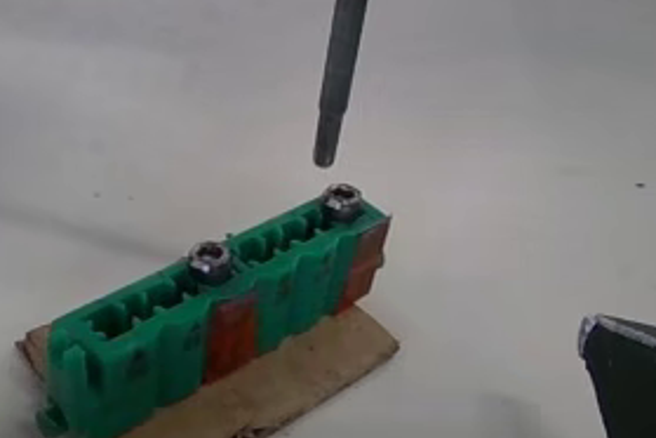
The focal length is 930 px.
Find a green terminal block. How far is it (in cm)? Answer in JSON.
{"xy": [142, 347], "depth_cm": 10.0}
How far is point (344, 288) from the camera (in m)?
0.121
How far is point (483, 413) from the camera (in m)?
0.121
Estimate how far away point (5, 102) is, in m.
0.157
